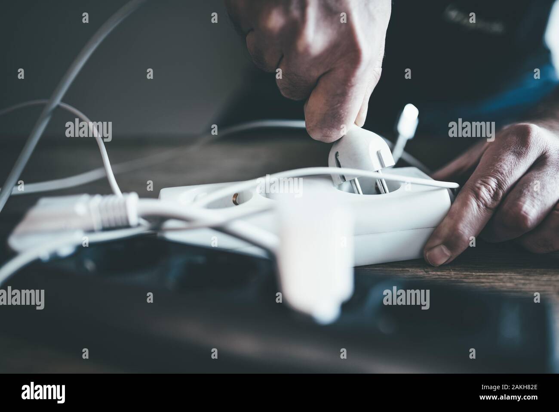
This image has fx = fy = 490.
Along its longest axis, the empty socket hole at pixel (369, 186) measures 1.7 inches.
